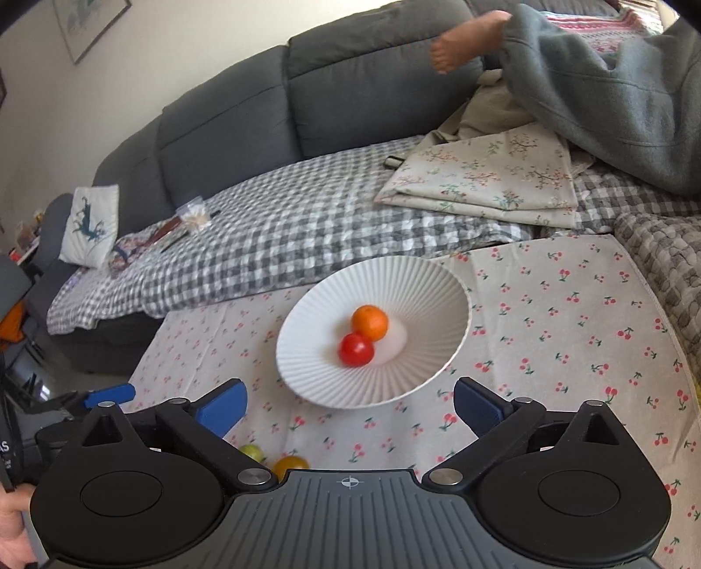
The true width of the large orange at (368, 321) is 41 mm.
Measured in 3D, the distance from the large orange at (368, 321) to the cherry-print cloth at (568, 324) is 215 mm.
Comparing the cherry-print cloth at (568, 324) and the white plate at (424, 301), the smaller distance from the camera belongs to the cherry-print cloth.
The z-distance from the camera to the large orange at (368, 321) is 349 mm.
